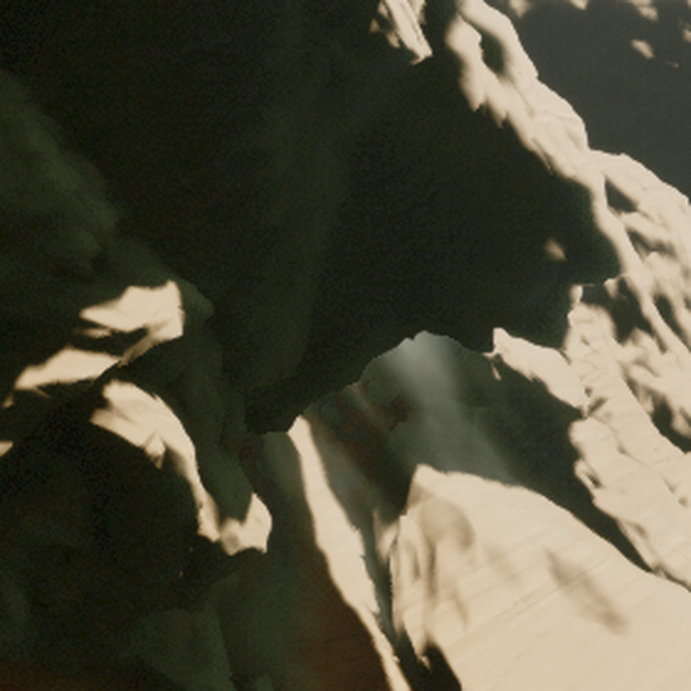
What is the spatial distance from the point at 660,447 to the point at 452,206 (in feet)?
79.9

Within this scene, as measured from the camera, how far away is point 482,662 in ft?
99.1

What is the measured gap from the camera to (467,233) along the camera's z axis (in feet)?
86.0

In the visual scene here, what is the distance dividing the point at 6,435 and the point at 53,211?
428cm

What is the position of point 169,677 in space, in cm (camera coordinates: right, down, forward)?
(-490, 936, 2186)

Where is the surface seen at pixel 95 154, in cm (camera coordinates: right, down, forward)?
(-542, -413, 1768)

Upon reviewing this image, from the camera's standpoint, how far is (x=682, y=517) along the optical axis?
1597 inches

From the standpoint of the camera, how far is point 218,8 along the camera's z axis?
17556mm

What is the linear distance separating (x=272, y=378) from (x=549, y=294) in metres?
12.4

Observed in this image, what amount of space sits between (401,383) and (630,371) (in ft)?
46.0

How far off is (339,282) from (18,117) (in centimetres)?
1186

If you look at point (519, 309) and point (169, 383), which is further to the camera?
point (519, 309)

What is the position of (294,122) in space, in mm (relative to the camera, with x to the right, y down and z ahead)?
(-1240, -5676, 20655)

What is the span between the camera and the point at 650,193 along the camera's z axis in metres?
54.0

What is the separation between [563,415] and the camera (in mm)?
43616

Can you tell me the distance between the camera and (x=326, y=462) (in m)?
41.6

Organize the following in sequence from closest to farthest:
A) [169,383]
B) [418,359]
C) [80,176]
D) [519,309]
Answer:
1. [80,176]
2. [169,383]
3. [519,309]
4. [418,359]

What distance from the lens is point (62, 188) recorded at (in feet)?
50.0

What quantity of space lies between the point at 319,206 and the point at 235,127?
4.79 m

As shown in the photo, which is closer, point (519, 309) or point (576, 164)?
point (576, 164)

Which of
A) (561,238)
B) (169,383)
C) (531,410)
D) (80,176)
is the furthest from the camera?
(531,410)

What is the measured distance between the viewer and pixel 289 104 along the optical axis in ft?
64.0
